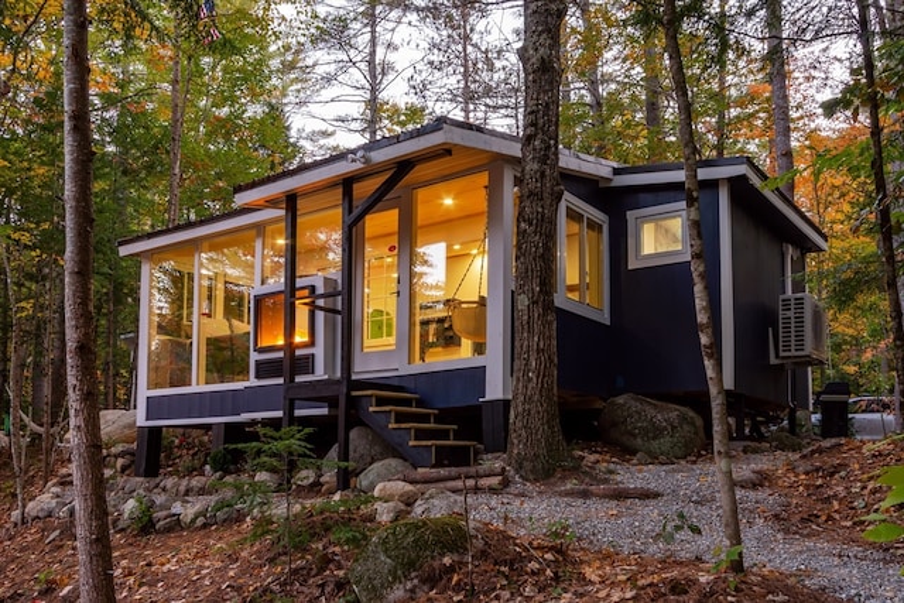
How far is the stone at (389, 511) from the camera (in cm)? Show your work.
Endpoints: (374, 513), (408, 511)
Real size ≈ 24.0 cm
Size in pixels = sqrt((408 - 374)^2 + (513 - 511)^2) = 34 px
Focal length ≈ 850 px
Distance = focal length * real size / size in pixels = 850 * 24.0 / 34 = 600.0 cm
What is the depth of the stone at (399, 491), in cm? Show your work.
Endpoints: (374, 488), (419, 496)
Real size ≈ 35.1 cm
Size in pixels = sqrt((419 - 374)^2 + (496 - 488)^2) = 46 px
Distance = focal length * real size / size in pixels = 850 * 35.1 / 46 = 648.6 cm
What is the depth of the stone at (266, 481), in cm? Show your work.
Endpoints: (254, 474), (281, 484)
Real size ≈ 31.1 cm
Size in pixels = sqrt((281 - 254)^2 + (484 - 474)^2) = 29 px
Distance = focal length * real size / size in pixels = 850 * 31.1 / 29 = 911.6 cm
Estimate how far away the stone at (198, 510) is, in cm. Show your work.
Endpoints: (180, 522), (212, 499)
Real size ≈ 36.9 cm
Size in pixels = sqrt((212 - 180)^2 + (522 - 499)^2) = 39 px
Distance = focal length * real size / size in pixels = 850 * 36.9 / 39 = 804.2 cm
